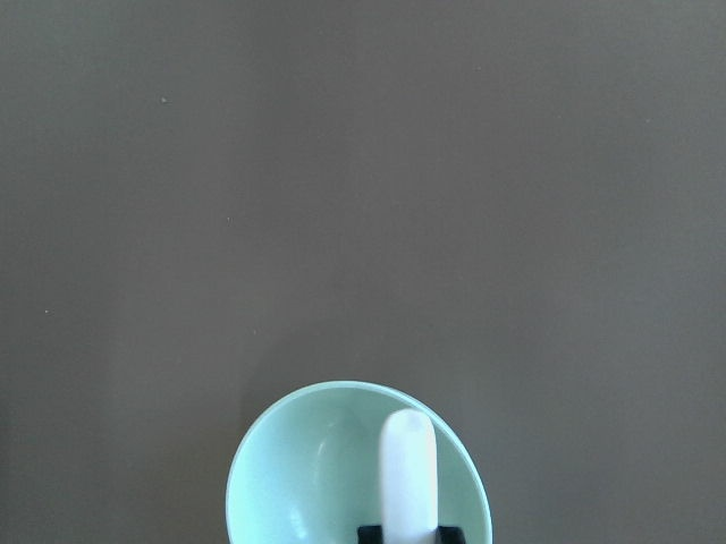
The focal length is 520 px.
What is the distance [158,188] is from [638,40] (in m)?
0.277

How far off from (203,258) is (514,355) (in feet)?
0.607

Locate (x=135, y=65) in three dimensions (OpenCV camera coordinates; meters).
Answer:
(-0.145, -0.131, 0.333)

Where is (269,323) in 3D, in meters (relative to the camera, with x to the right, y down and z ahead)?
(-0.054, 0.030, 0.299)

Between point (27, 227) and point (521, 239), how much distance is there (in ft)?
1.037

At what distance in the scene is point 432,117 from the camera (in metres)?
0.280

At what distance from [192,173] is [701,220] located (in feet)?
0.899

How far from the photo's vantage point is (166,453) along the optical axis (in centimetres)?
31.3

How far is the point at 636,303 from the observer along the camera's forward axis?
0.250 metres

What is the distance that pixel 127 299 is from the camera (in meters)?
0.326

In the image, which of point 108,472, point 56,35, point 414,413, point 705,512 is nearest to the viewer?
point 414,413

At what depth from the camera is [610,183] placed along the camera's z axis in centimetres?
25.6

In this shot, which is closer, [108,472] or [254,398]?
[254,398]

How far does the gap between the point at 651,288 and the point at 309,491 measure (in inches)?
7.42

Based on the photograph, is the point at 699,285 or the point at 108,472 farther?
the point at 108,472

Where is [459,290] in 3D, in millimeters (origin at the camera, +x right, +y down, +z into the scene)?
(50, 11, 272)

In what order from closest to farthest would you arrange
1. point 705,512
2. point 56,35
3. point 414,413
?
point 414,413 → point 705,512 → point 56,35

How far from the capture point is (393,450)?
0.155m

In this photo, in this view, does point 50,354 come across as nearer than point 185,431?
No

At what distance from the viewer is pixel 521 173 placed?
0.876 feet

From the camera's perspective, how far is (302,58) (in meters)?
0.302

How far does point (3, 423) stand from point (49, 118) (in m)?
0.206

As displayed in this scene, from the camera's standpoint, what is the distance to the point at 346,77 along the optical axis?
0.966ft
